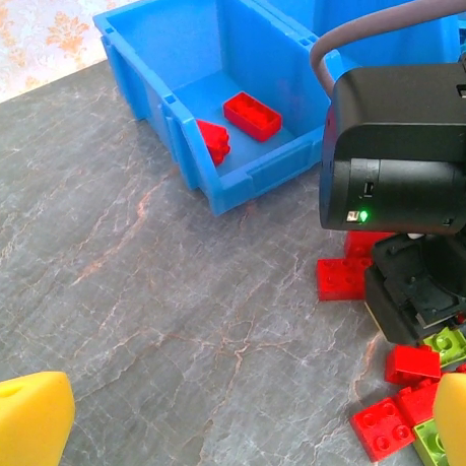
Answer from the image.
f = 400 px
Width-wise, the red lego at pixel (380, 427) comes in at 3.4 centimetres.
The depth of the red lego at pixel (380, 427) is 27.5 centimetres.
